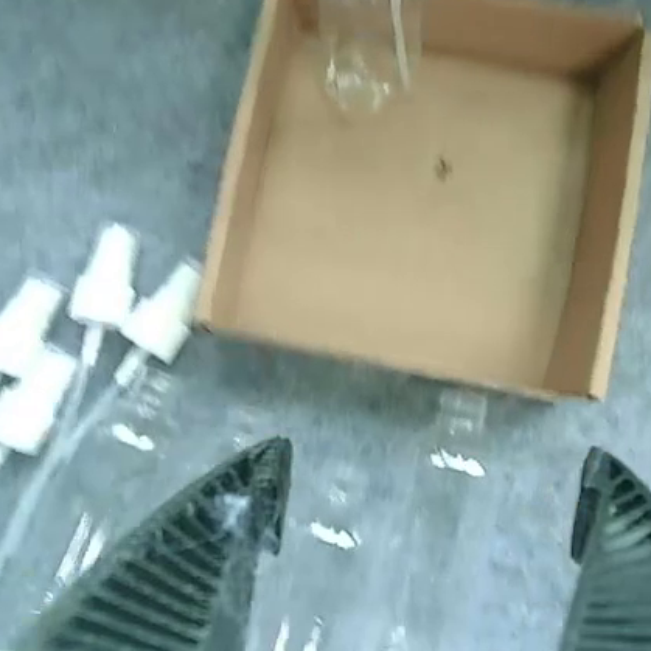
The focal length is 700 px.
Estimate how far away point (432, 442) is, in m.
0.294
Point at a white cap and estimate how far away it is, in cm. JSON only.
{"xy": [8, 342], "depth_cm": 27.6}
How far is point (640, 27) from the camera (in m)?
0.276
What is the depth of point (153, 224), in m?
0.303
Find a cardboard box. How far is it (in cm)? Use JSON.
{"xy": [443, 238], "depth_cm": 30.4}
